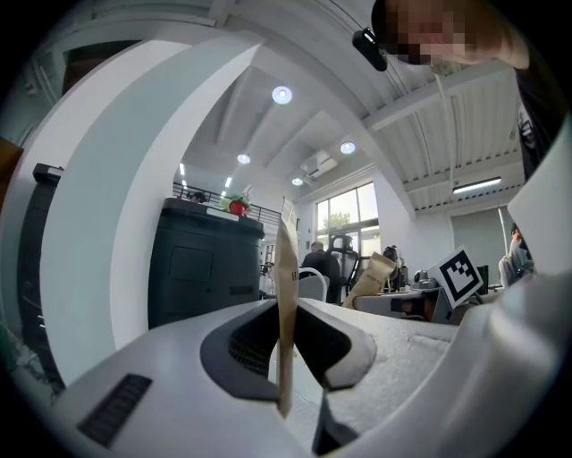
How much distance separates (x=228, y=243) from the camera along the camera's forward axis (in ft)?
1.81

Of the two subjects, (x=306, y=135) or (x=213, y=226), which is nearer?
(x=213, y=226)

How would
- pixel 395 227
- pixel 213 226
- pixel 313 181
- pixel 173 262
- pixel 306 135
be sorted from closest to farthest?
1. pixel 173 262
2. pixel 213 226
3. pixel 395 227
4. pixel 306 135
5. pixel 313 181

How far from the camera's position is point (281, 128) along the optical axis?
4.44 m

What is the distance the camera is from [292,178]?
21.990ft

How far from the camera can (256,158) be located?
5.84 m

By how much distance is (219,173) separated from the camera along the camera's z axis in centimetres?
541.9

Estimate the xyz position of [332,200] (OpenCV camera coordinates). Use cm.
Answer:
(235.1, -145.2, 660.6)

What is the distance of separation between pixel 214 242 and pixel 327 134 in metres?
5.72

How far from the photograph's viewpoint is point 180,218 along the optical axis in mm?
437

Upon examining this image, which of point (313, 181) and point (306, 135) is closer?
point (306, 135)

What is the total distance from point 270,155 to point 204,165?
117.89 inches

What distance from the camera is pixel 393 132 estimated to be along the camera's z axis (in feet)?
4.57

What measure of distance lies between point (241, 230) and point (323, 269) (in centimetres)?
94.4

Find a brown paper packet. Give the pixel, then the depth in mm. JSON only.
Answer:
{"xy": [286, 296], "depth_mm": 83}

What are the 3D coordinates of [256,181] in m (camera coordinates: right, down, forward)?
(-1.416, -2.350, 6.295)

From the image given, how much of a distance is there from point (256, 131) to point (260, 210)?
11.540 ft

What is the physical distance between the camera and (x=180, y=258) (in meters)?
0.42
